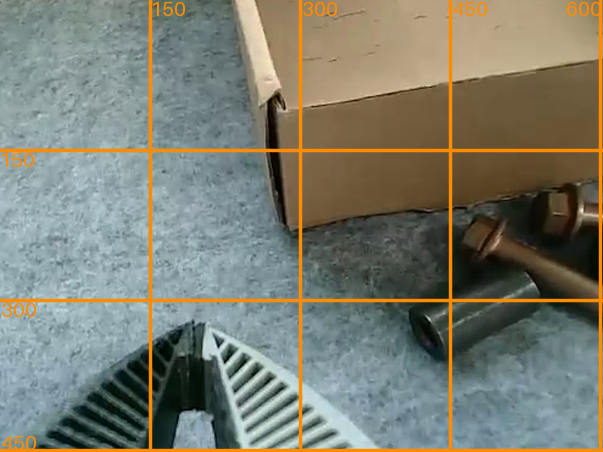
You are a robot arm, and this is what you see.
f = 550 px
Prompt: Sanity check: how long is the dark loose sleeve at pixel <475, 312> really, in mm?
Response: 36 mm

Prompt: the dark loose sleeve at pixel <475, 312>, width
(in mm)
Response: 17 mm

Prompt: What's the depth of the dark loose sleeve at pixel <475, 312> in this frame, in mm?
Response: 159 mm

